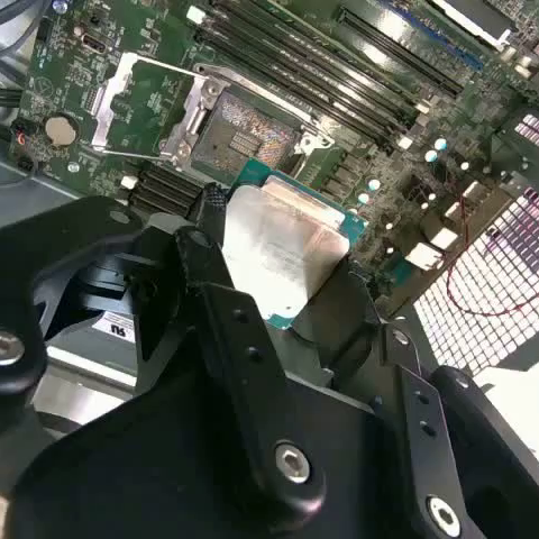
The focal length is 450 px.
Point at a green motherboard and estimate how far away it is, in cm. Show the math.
Location: (375, 101)
Opposite edges: (12, 147), (490, 147)
Size in pixels = 490 - 12 = 478 px
True size ≈ 32.8 cm
Distance = focal length * true size / size in pixels = 450 * 32.8 / 478 = 30.9 cm
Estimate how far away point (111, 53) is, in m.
0.273
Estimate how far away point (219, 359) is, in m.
0.076
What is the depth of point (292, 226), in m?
0.141
